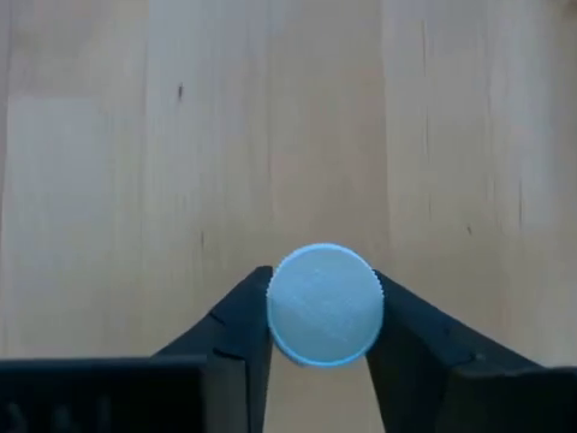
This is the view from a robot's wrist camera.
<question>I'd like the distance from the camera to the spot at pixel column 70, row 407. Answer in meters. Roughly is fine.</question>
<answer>I'd say 0.03 meters.</answer>
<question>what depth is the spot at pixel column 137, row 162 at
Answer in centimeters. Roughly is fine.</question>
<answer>Somewhere near 14 centimeters.</answer>
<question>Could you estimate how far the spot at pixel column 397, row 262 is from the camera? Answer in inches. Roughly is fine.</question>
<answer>I'd say 6 inches.</answer>
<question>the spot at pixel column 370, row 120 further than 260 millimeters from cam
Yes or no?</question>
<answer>no</answer>
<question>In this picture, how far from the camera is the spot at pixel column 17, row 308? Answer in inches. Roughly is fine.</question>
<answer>The depth is 5 inches.</answer>
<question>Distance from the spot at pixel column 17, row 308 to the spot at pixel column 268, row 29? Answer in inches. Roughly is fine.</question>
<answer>That's roughly 5 inches.</answer>
